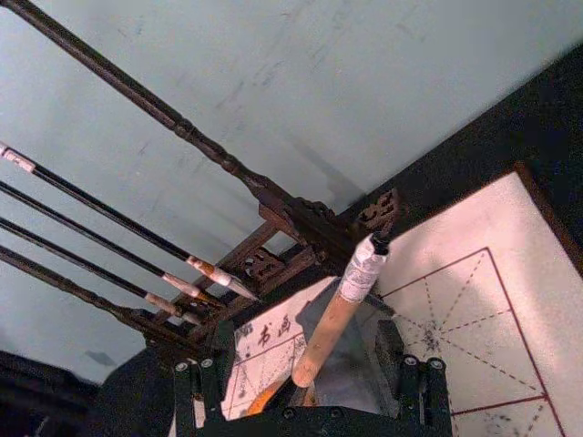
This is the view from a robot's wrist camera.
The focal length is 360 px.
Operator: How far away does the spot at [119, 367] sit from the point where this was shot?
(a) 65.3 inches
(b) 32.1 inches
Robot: b
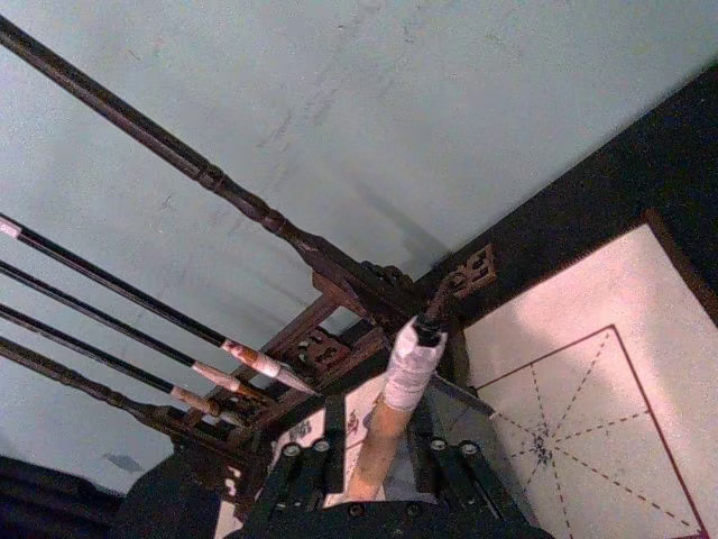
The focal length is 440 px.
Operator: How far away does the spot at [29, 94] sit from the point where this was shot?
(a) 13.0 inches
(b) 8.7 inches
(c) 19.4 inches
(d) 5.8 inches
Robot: a
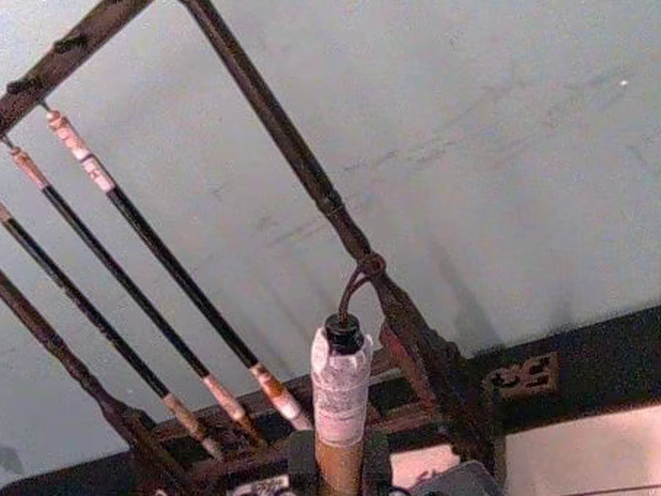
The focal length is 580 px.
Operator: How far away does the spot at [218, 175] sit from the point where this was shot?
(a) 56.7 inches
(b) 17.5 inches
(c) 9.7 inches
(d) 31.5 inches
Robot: b
